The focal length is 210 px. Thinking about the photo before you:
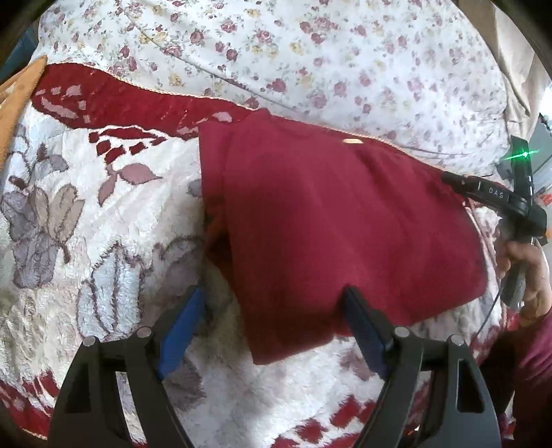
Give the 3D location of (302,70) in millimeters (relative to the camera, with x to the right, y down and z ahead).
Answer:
(48, -267, 276)

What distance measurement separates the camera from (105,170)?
0.594 ft

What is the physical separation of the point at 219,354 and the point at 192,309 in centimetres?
5.1

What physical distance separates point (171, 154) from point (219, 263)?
0.455 ft

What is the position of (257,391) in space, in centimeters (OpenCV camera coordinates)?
(-1.1, 11.2, 11.6)

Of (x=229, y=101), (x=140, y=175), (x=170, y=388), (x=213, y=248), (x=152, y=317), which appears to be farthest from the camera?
(x=229, y=101)

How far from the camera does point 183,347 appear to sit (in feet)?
0.258

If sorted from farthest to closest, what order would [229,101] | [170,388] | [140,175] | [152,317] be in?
[229,101] → [140,175] → [152,317] → [170,388]

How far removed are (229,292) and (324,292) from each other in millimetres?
68

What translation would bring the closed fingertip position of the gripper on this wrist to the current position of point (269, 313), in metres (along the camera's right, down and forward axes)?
(-0.002, 0.013, -0.016)

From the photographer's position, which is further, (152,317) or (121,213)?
(121,213)

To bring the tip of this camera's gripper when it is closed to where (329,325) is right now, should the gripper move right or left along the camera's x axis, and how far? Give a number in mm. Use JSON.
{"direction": "right", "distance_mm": 32}

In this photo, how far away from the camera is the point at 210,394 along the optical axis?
0.340 ft

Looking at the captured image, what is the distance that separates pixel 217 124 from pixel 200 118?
76mm

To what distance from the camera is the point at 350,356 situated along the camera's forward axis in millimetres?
142

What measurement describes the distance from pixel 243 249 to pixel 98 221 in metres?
0.145

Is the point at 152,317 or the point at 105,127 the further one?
the point at 105,127

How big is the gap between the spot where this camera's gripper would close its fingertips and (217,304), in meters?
0.042

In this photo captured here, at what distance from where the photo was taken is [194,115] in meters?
0.256

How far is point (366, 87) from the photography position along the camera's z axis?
0.992 feet

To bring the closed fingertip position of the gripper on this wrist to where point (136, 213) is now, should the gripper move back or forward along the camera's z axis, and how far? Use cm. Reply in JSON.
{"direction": "forward", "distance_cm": 2.9}

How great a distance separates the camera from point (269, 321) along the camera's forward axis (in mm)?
114

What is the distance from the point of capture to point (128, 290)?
4.89 inches

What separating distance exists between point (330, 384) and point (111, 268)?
19.3cm

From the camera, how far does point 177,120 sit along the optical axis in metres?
0.245

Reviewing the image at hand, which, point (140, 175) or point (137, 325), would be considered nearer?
point (137, 325)

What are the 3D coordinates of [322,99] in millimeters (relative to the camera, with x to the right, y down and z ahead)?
(86, -232, 313)
